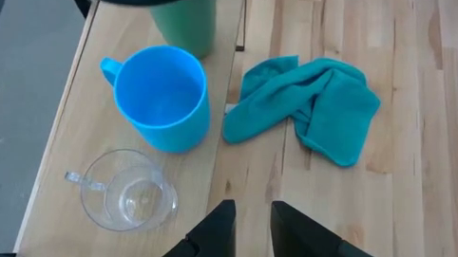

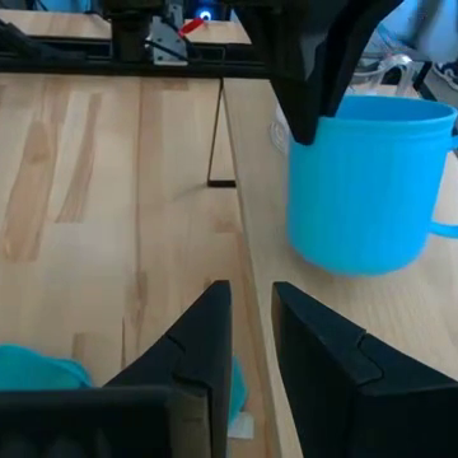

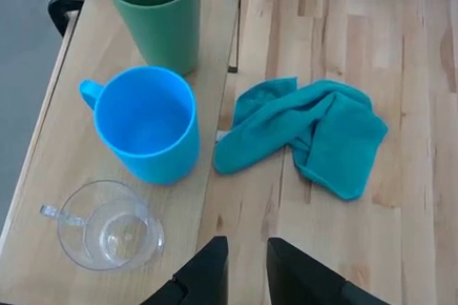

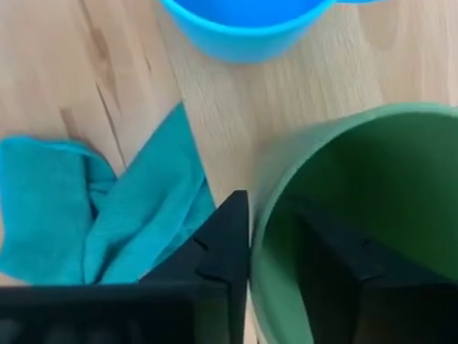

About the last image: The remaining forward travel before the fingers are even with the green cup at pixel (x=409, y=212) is 37 mm.
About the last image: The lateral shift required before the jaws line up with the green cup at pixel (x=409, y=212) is 61 mm to the right.
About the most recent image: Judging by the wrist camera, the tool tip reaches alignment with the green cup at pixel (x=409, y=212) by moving down.
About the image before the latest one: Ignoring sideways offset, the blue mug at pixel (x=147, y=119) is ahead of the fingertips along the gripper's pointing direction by 256 mm.
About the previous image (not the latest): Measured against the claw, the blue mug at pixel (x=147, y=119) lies left.
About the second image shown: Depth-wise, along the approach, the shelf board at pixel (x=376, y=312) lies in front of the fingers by 126 mm.
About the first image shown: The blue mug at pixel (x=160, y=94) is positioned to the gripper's left.
